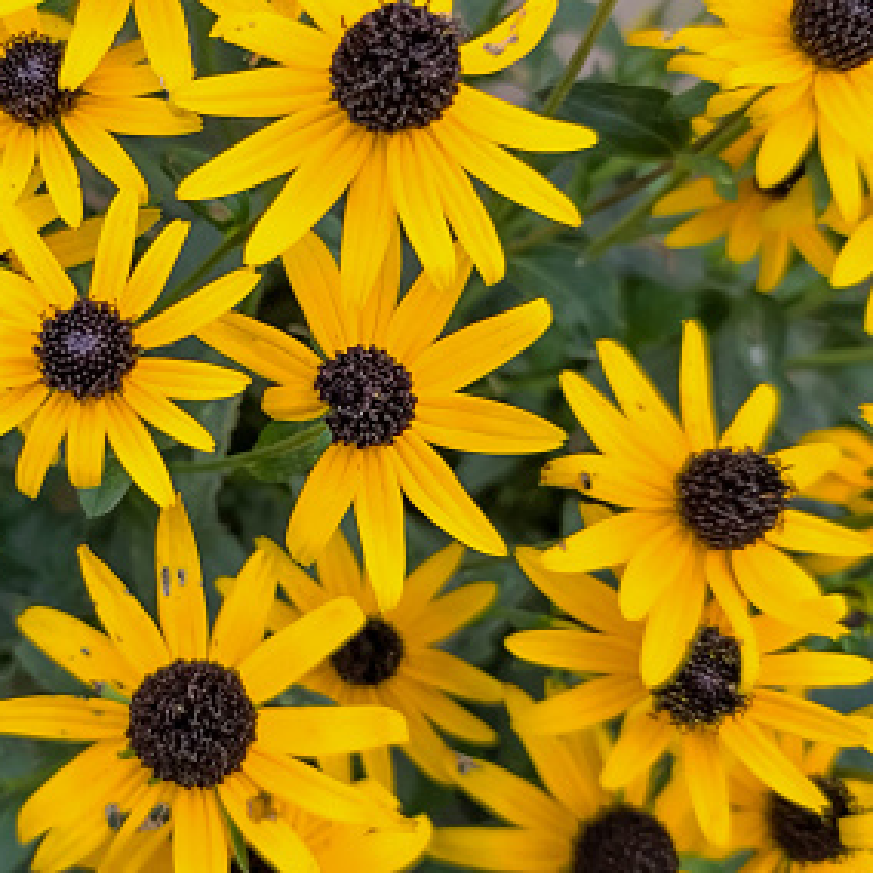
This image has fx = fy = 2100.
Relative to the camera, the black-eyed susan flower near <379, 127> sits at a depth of 28.8 cm.
